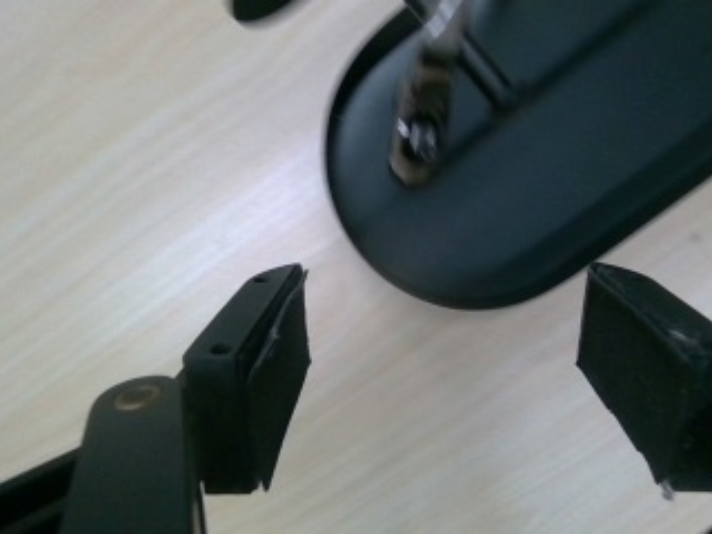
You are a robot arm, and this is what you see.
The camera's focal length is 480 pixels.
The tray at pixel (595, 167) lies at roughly 0.25 m from the camera.
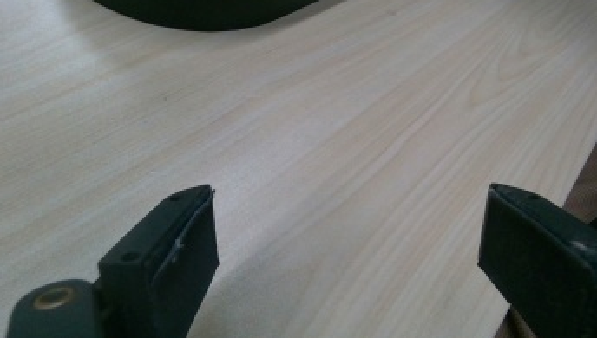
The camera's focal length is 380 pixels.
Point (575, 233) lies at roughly 0.07 m from the camera.
